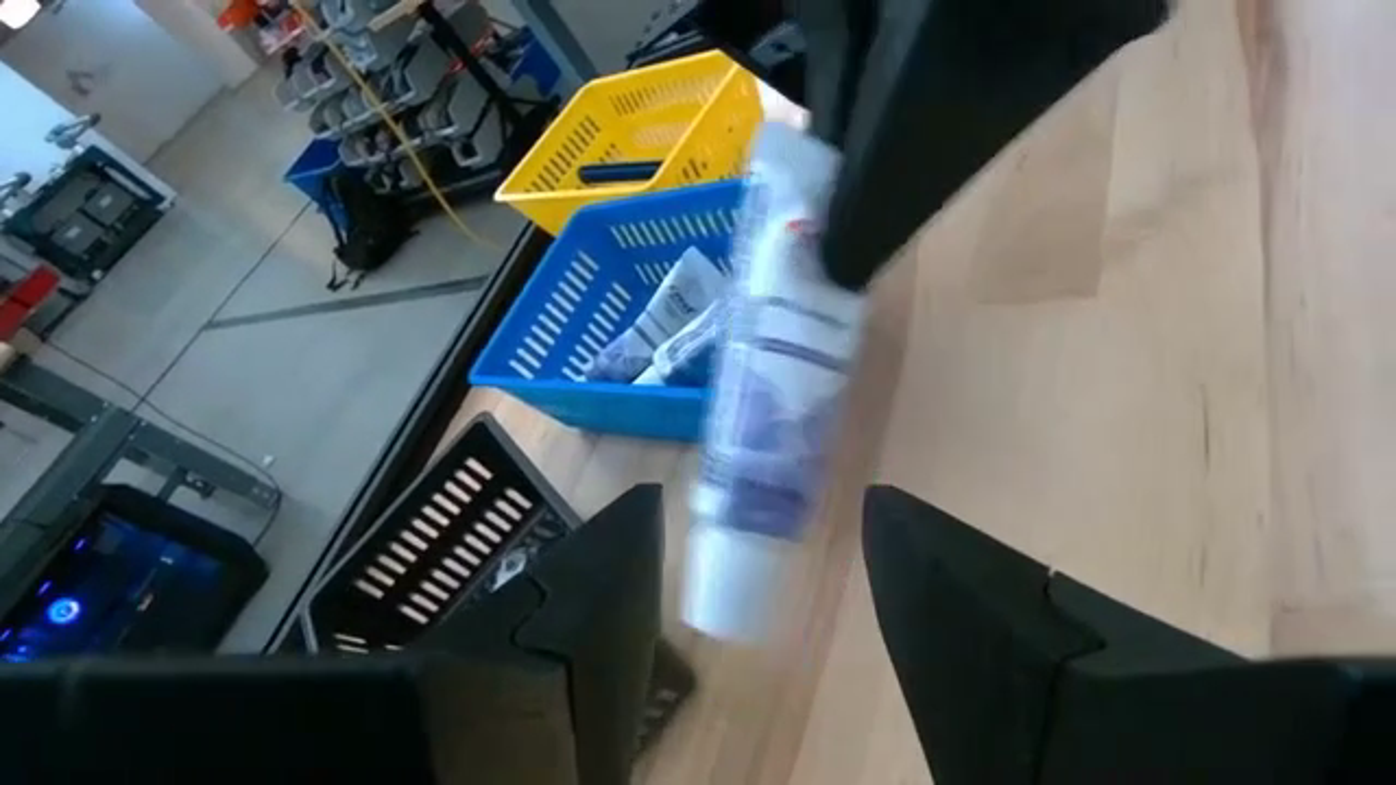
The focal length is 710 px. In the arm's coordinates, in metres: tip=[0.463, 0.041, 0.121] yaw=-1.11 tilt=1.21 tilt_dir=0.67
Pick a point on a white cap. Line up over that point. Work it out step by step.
White cap: at (738, 563)
Spot straight below the gripper: (969, 771)
Offset right in the image: about -0.017 m
Offset up in the image: about 0.012 m
Image right, in the arm's axes = (cos(yaw), sin(yaw)) = (cos(-1.11), sin(-1.11)) = (0.445, -0.896)
Image up, in the arm's axes = (-sin(yaw), cos(yaw)) = (0.896, 0.445)
Move = offset right * image right + offset up * image up = -0.017 * (0.445, -0.896) + 0.012 * (0.896, 0.445) = (0.003, 0.021) m
New position = tip + move = (0.463, 0.041) + (0.003, 0.021) = (0.466, 0.062) m
Length of the move = sqrt(0.003^2 + 0.021^2) = 0.021 m
Lined up before the move (within 0.02 m)? 0.021 >= 0.02, so no
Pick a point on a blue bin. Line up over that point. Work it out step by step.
Blue bin: at (614, 254)
Spot straight below the gripper: (969, 771)
Offset right in the image: about -0.104 m
Offset up in the image: about 0.251 m
Image right, in the arm's axes = (cos(yaw), sin(yaw)) = (cos(-1.11), sin(-1.11)) = (0.445, -0.896)
Image up, in the arm's axes = (-sin(yaw), cos(yaw)) = (0.896, 0.445)
Move = offset right * image right + offset up * image up = -0.104 * (0.445, -0.896) + 0.251 * (0.896, 0.445) = (0.179, 0.205) m
New position = tip + move = (0.463, 0.041) + (0.179, 0.205) = (0.642, 0.246) m
Length of the move = sqrt(0.179^2 + 0.205^2) = 0.272 m
Lined up before the move (within 0.02 m)? 0.272 >= 0.02, so no
